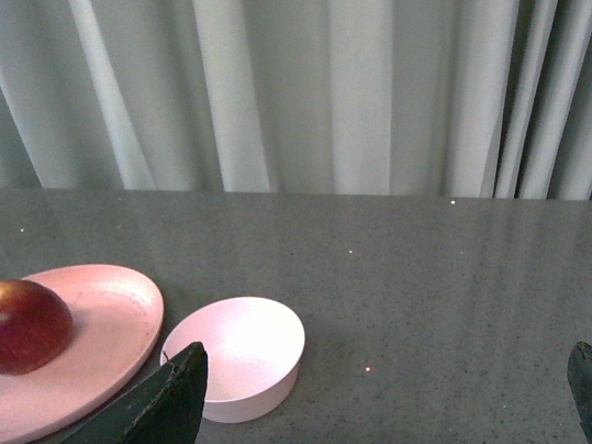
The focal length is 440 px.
The lateral correction needed for the bowl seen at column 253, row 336 is to the left.
In the pointing direction, the distance still to close between the jaws and the apple is 23.3 centimeters.
To line the gripper up with the apple, it needs to move 29.3 centimeters to the left.
The remaining forward travel before the fingers are even with the bowl is 25.9 centimeters.
